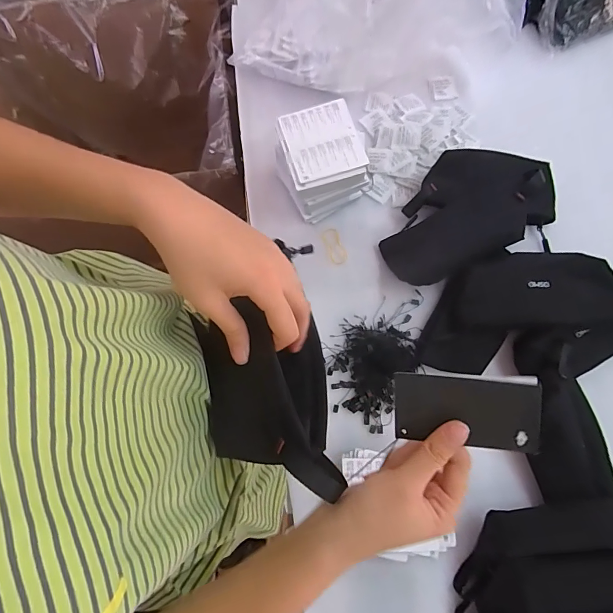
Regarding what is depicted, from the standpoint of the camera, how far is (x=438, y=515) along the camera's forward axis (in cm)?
26.3

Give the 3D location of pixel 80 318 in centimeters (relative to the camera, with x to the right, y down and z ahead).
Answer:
(-11.6, 0.6, 20.5)

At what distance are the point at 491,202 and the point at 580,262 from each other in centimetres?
12.9

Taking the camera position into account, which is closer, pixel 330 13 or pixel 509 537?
pixel 509 537

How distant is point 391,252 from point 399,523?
37.2 centimetres

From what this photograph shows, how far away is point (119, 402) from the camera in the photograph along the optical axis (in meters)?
0.226

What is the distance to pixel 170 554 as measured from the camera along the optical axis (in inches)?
9.48

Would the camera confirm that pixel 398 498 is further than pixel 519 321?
No

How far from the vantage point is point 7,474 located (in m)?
0.167

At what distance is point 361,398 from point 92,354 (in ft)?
1.233

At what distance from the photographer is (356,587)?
46.8cm

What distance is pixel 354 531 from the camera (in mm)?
261

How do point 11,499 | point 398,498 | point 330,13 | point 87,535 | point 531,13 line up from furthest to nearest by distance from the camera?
point 531,13
point 330,13
point 398,498
point 87,535
point 11,499

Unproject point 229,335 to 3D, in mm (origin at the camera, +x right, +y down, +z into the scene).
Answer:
(-56, 21, 292)

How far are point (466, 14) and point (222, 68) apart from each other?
530mm

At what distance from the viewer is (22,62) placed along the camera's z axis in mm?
995

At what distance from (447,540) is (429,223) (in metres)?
0.388

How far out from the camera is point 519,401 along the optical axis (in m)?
0.251

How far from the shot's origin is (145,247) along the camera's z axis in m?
0.398

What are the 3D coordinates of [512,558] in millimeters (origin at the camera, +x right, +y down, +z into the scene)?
(226, 277, 437)

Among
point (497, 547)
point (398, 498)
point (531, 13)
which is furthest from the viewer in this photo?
point (531, 13)

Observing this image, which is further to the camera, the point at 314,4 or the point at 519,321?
the point at 314,4

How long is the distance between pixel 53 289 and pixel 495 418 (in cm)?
26.8
